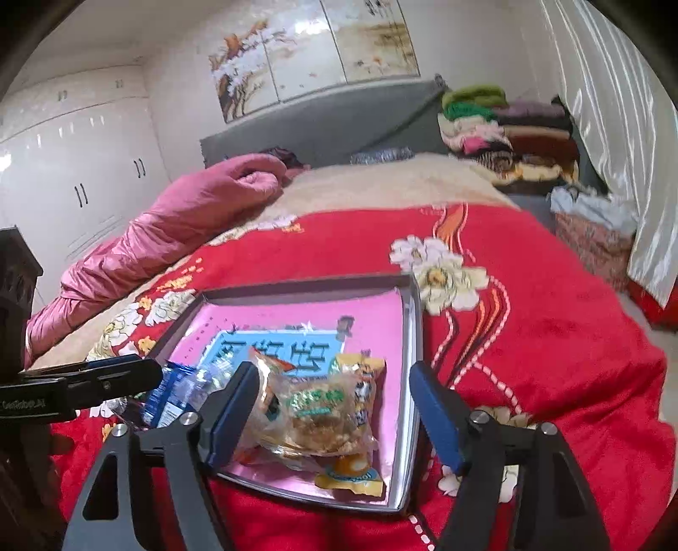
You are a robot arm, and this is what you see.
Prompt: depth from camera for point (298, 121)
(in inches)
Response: 68.8 inches

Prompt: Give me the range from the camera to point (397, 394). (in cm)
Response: 18.7 centimetres

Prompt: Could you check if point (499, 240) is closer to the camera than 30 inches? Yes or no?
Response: yes

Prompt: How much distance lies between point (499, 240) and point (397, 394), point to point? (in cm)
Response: 30.9 centimetres

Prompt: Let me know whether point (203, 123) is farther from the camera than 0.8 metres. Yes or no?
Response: yes

